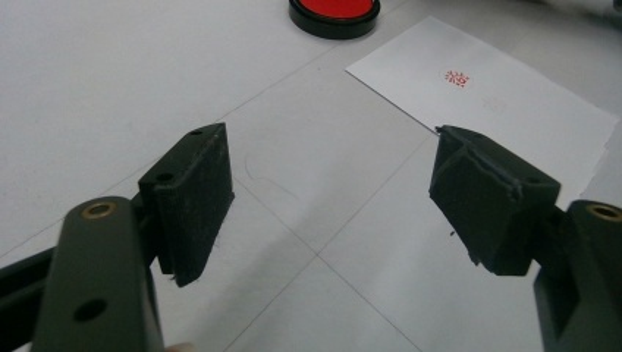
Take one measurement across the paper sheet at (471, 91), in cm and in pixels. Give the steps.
Real span ~ 14.9 cm
Opposite edges: (389, 42), (595, 166)
Span in the image = sqrt((595 - 389)**2 + (166 - 42)**2) = 240 px
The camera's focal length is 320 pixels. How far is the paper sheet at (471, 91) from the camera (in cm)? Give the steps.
Depth = focal length * real span / span in the image = 320 * 14.9 / 240 = 19.9 cm
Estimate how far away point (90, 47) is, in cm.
20.1
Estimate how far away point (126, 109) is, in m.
0.176
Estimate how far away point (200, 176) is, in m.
0.084
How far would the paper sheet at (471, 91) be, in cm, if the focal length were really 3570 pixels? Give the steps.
Depth = focal length * real span / span in the image = 3570 * 14.9 / 240 = 221.6 cm
